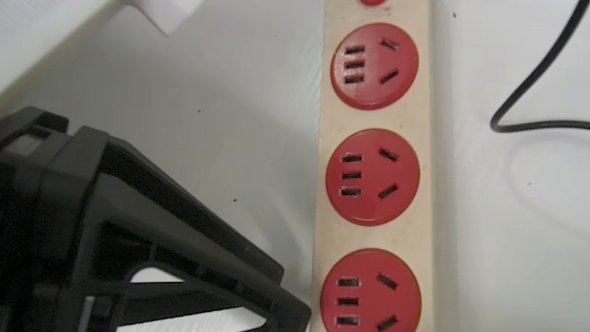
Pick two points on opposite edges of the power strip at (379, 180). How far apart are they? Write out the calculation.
Physical size ≈ 4.5 cm
Edge pixels: (319, 180), (432, 180)
Size in pixels = 432 − 319 = 113 px
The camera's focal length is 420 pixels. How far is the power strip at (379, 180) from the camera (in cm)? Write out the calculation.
Depth = focal length × physical size ÷ size in pixels = 420 × 4.5 ÷ 113 = 16.7 cm
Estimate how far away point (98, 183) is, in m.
0.103
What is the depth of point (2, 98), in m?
0.095
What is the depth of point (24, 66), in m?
0.093
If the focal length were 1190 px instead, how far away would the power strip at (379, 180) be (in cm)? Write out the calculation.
Depth = focal length × physical size ÷ size in pixels = 1190 × 4.5 ÷ 113 = 47.4 cm
